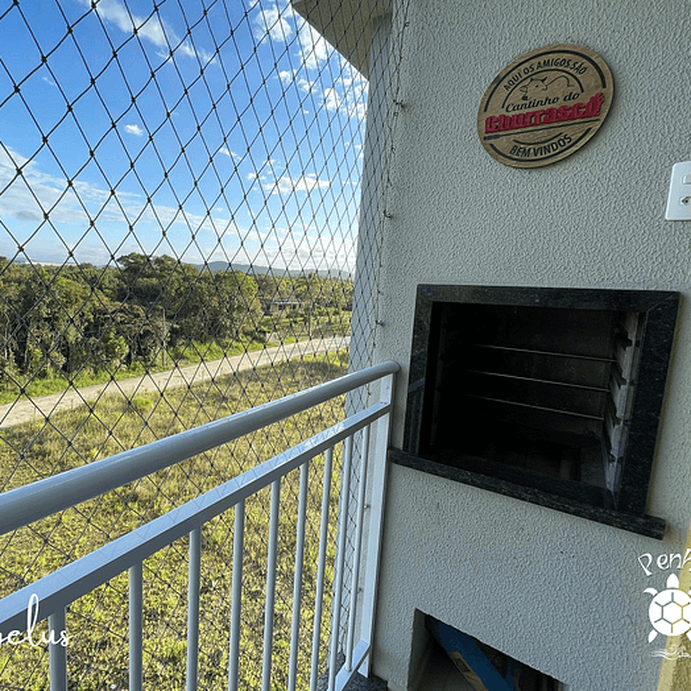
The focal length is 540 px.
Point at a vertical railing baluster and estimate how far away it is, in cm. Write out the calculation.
Location: (375, 522)
Opposite edges: (364, 675), (388, 375)
Size in pixels = √((388 − 364)² + (675 − 375)²) = 301 px
Real size ≈ 75.9 cm
Depth = focal length × real size / size in pixels = 540 × 75.9 / 301 = 136.2 cm
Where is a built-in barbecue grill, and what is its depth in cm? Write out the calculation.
Location: (542, 392)
Opposite edges: (410, 371), (658, 410)
Size in pixels = √((658 − 410)² + (410 − 371)²) = 251 px
Real size ≈ 58.8 cm
Depth = focal length × real size / size in pixels = 540 × 58.8 / 251 = 126.5 cm
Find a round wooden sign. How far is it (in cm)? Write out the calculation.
Location: (545, 106)
Opposite edges: (485, 148), (604, 62)
Size in pixels = √((604 − 485)² + (148 − 62)²) = 147 px
Real size ≈ 30.2 cm
Depth = focal length × real size / size in pixels = 540 × 30.2 / 147 = 110.9 cm
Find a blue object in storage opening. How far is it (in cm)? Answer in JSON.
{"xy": [480, 666], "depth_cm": 136.2}
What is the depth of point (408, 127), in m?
1.284
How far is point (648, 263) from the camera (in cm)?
103.4
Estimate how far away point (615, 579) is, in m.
1.102
